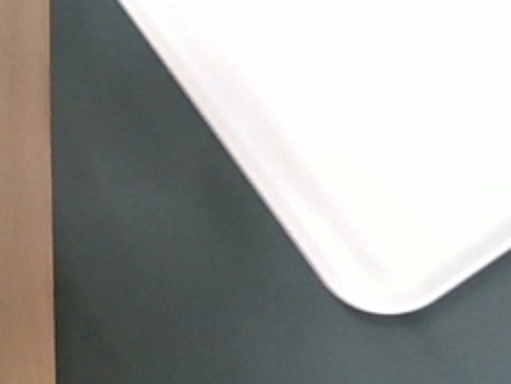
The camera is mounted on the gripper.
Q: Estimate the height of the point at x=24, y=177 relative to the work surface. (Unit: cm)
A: 17.5
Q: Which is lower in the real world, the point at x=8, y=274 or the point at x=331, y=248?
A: point at x=331, y=248
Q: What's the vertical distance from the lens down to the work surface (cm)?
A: 37.4
